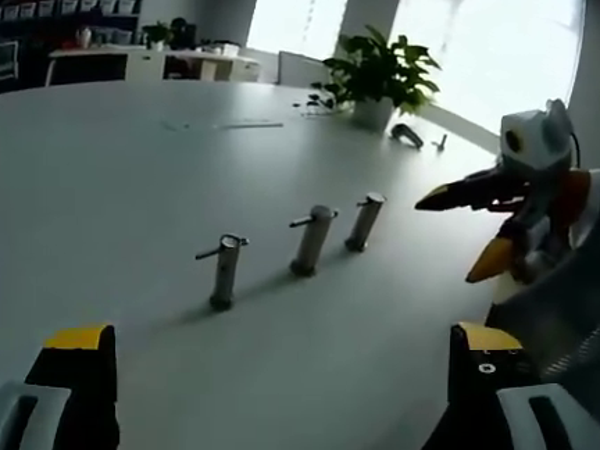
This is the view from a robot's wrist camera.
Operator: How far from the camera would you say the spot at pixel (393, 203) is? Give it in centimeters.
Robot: The spot at pixel (393, 203) sits about 46.6 cm away.
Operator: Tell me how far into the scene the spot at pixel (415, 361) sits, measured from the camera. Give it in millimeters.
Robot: 213 mm.
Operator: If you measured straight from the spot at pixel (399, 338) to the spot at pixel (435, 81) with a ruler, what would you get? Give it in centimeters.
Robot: They're about 264.8 cm apart.
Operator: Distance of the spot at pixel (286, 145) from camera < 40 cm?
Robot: No
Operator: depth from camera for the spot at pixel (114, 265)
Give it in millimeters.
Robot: It's 210 mm away.
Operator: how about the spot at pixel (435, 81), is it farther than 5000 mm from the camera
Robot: No
